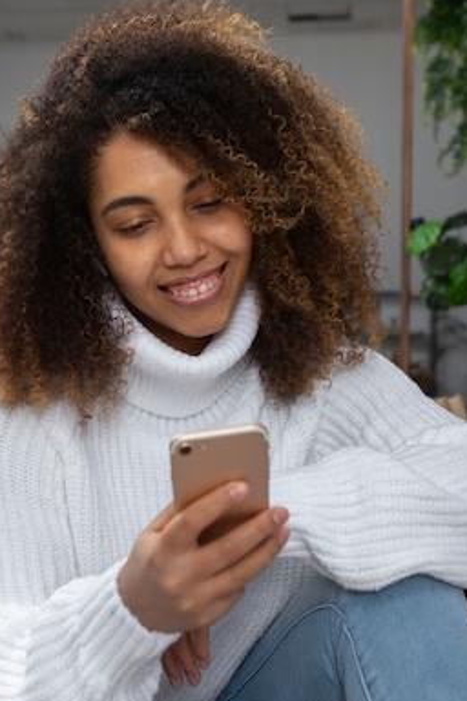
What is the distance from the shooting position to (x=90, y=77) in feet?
4.06

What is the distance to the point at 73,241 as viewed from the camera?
1.26m

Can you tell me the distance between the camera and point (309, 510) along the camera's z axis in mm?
1091

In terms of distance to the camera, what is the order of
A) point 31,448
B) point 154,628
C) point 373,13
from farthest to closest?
point 373,13
point 31,448
point 154,628

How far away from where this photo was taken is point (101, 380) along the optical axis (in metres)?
1.21

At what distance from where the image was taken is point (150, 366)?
1194mm

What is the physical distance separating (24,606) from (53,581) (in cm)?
5

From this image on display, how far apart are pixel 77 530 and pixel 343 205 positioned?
45 centimetres

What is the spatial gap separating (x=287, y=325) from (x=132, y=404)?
19 cm

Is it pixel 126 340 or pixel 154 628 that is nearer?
pixel 154 628

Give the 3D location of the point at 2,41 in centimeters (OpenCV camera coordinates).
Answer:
(-168, -225, 869)

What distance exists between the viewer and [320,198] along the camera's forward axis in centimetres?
130

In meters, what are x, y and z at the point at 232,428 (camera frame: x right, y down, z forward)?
(0.00, 0.06, 0.91)

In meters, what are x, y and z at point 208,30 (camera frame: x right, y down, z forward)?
(-0.03, -0.35, 1.31)

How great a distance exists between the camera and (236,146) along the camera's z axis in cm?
123

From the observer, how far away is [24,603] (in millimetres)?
1116

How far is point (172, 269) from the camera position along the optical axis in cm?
120

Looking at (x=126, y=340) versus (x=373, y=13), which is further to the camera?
(x=373, y=13)

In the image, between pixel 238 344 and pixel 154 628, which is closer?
pixel 154 628

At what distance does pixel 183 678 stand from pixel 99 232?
45 cm

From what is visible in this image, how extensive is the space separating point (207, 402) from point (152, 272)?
15 centimetres

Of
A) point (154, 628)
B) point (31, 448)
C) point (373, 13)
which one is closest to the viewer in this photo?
point (154, 628)

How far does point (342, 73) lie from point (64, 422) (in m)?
7.51
